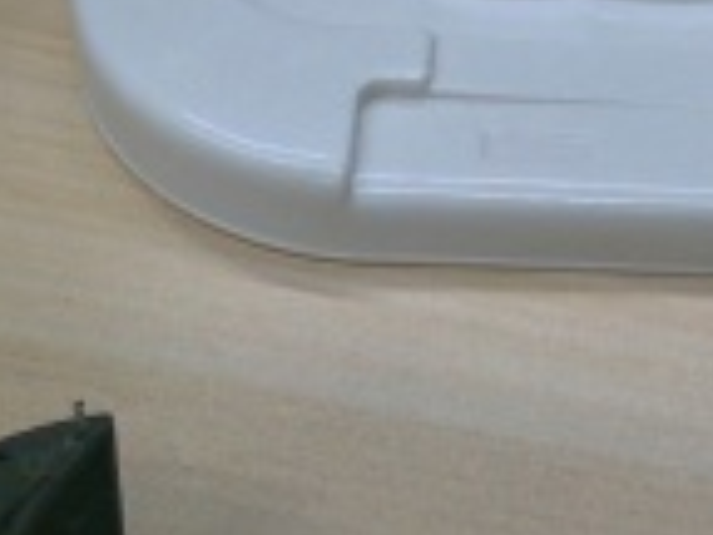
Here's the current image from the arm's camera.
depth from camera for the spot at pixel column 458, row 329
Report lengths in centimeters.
11.7 cm
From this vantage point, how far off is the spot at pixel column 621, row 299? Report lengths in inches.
4.6 in
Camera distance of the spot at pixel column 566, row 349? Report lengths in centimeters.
11.4 cm
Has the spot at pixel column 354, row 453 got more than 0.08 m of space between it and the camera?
Yes
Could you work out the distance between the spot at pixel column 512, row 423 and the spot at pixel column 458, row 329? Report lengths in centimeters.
1.3 cm
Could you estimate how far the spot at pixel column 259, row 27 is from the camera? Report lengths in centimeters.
12.8 cm
